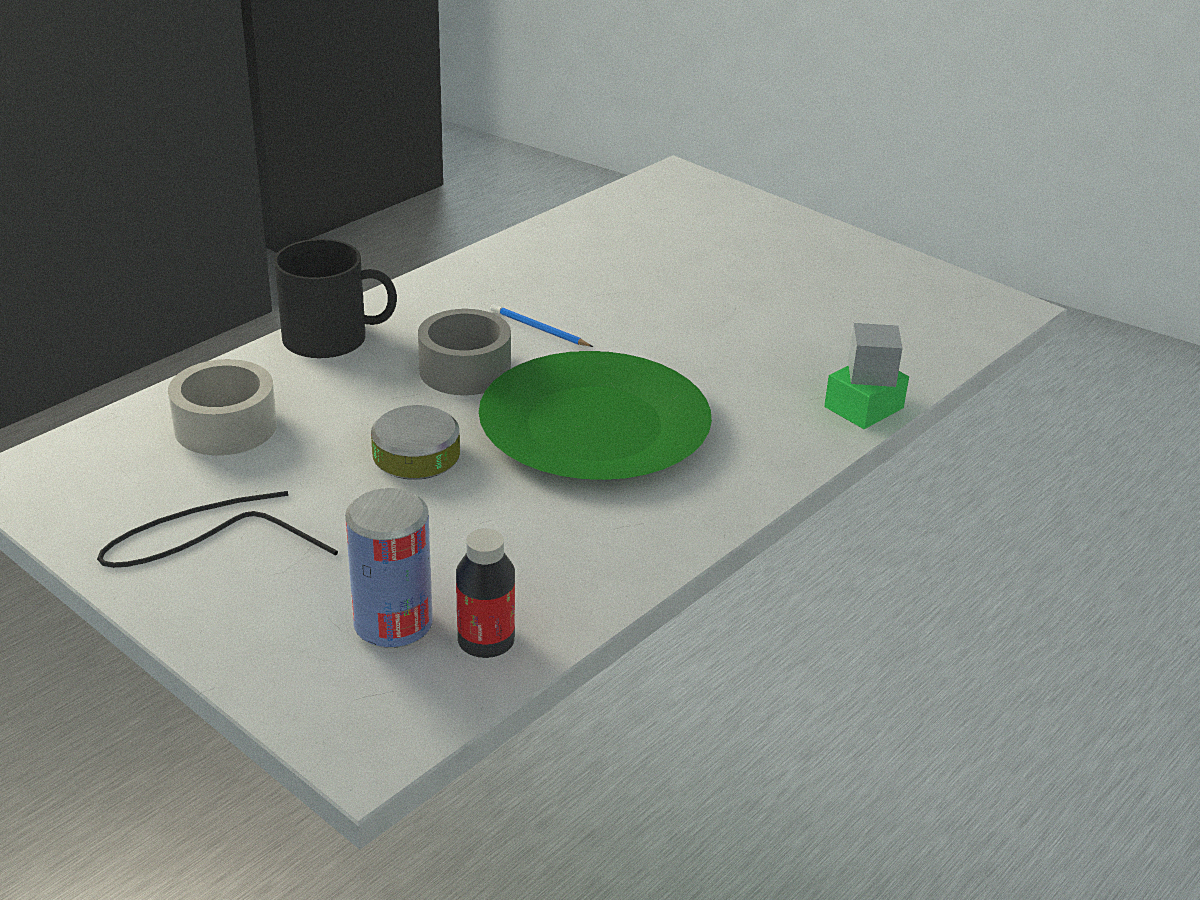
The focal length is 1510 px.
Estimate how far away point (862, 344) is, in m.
1.510
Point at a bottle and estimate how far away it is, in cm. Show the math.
Pixel: (485, 596)
Edges: (456, 593), (514, 593)
Apparent size = 514 - 456 = 58 px
True size ≈ 4.7 cm
Distance from the camera = focal length · true size / apparent size = 1510 · 4.7 / 58 = 122.4 cm
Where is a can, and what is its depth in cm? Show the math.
Pixel: (389, 567)
Edges: (385, 488), (392, 647)
Apparent size = √((392 - 385)² + (647 - 488)²) = 159 px
True size ≈ 13.2 cm
Distance from the camera = focal length · true size / apparent size = 1510 · 13.2 / 159 = 125.4 cm
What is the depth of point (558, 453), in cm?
148.1
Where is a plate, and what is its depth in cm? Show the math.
Pixel: (595, 415)
Edges: (479, 415), (710, 415)
Apparent size = 710 - 479 = 231 px
True size ≈ 23.2 cm
Distance from the camera = focal length · true size / apparent size = 1510 · 23.2 / 231 = 151.7 cm
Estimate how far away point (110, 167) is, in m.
3.056
